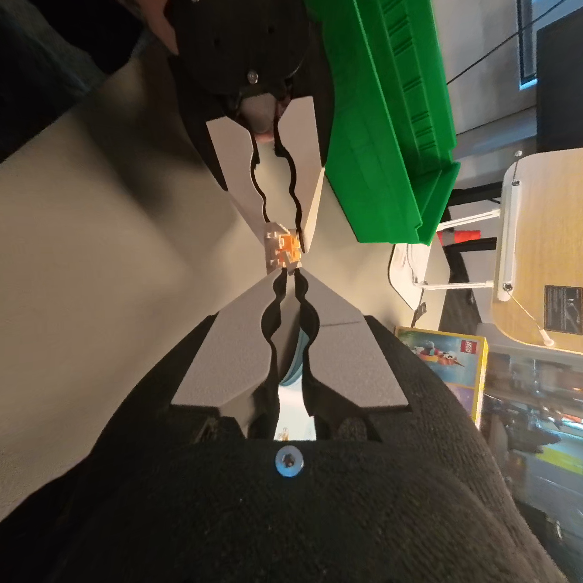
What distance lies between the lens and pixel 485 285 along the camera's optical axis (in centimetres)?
43.9

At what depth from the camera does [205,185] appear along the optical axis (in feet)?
0.712

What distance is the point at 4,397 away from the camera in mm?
140

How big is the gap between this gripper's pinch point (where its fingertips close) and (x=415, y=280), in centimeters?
47.1

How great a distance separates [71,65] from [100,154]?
0.192m

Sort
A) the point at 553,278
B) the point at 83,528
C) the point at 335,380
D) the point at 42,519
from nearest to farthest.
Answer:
the point at 83,528
the point at 335,380
the point at 42,519
the point at 553,278

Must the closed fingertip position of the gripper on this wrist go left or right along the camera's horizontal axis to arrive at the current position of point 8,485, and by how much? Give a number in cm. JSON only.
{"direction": "left", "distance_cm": 16.3}

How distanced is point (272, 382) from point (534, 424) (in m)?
6.535

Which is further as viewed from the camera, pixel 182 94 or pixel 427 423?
pixel 182 94

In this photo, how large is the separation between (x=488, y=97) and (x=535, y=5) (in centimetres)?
50.3

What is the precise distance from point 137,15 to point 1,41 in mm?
126

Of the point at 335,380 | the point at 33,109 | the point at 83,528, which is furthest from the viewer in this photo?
the point at 33,109

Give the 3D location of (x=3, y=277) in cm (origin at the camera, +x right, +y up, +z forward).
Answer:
(-16.3, 0.8, 13.8)

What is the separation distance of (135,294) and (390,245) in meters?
0.424

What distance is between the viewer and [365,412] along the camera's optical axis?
6.3 centimetres

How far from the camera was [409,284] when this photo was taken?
0.524 metres

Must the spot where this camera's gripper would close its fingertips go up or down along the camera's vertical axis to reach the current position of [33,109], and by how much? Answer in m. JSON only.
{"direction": "up", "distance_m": 0.148}

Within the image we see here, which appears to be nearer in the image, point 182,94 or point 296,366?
point 182,94

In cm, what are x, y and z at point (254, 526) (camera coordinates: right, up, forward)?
(-0.6, -4.0, 4.2)

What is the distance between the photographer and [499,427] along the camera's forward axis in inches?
154.93

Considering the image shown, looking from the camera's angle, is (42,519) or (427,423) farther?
(42,519)

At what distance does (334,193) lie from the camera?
13.51 inches

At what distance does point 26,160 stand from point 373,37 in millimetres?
434

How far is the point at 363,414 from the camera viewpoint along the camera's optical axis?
0.206ft

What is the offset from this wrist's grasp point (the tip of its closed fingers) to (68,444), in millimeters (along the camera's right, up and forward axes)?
(-145, -113, 5)

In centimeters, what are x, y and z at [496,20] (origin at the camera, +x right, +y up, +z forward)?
(142.6, 188.1, 170.0)

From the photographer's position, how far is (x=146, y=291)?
0.615ft
